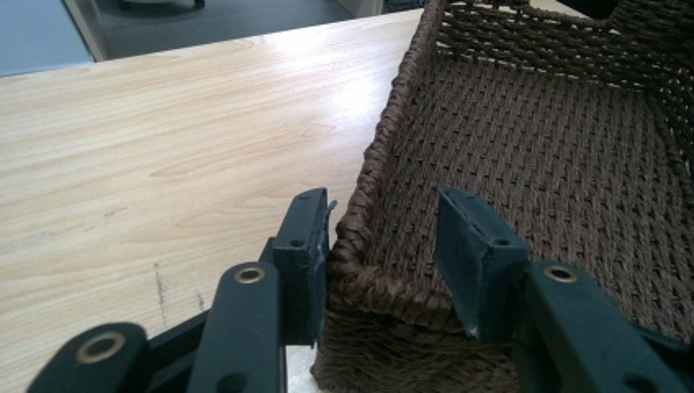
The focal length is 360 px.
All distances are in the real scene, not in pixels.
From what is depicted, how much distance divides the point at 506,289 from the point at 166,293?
0.203 m

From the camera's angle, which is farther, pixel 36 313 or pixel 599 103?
pixel 599 103

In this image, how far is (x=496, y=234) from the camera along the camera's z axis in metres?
0.078

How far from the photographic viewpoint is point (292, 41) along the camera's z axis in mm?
422

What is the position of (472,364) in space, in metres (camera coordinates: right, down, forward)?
(0.038, 0.052, 0.109)

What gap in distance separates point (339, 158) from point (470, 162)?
0.109 m

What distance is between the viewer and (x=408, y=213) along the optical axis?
0.252m

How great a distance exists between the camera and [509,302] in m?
0.076

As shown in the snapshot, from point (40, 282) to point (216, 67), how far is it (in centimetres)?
25.1

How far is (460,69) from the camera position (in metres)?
0.381

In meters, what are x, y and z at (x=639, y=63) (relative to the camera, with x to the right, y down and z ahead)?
(0.297, -0.136, 0.359)

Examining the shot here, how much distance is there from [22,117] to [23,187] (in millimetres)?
88

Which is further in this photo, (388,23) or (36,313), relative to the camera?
(388,23)

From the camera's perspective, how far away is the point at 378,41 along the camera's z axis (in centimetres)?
44.2

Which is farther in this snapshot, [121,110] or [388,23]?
[388,23]

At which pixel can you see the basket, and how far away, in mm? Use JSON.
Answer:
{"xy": [522, 140], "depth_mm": 318}

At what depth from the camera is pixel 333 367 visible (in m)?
0.158

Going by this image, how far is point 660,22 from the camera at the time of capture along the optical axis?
33.7 centimetres
